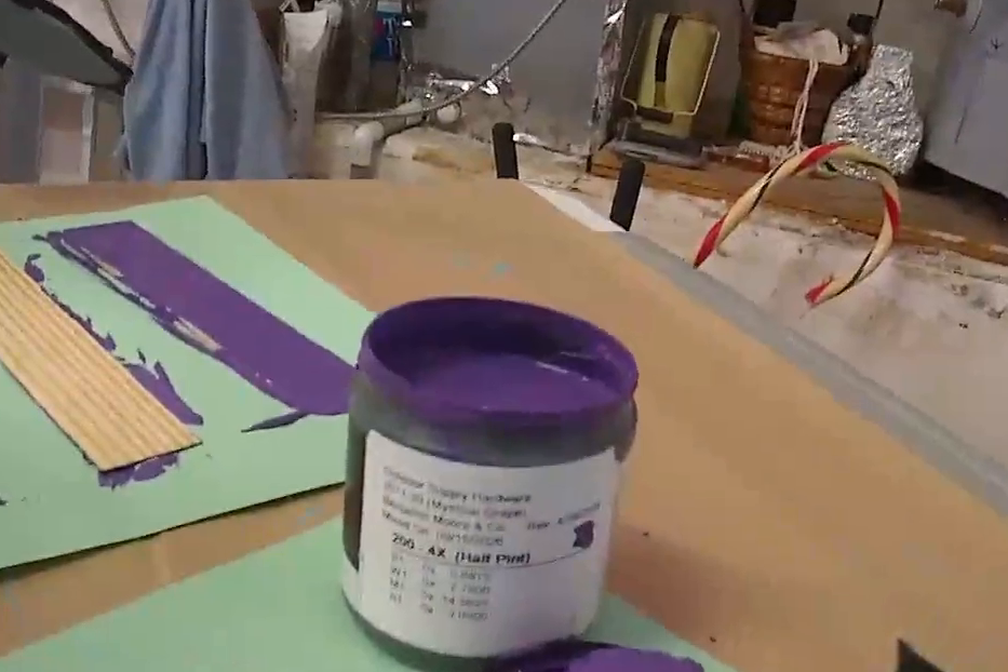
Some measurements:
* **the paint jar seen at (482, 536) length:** 9.9 cm.
